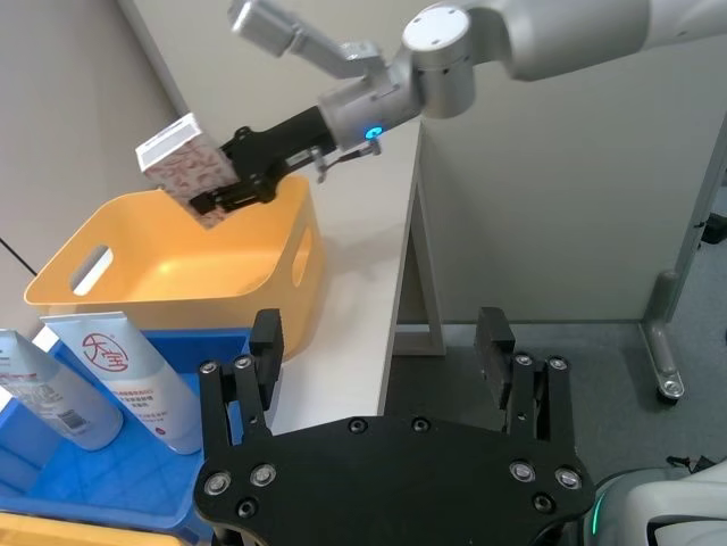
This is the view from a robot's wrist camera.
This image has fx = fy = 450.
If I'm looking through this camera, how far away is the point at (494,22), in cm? 39.7
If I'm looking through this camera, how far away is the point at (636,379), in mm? 1160
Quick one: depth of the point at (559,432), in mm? 130
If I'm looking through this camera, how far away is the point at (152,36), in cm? 78.8
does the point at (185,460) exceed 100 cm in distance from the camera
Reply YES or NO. NO
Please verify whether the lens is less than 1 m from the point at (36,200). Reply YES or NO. YES
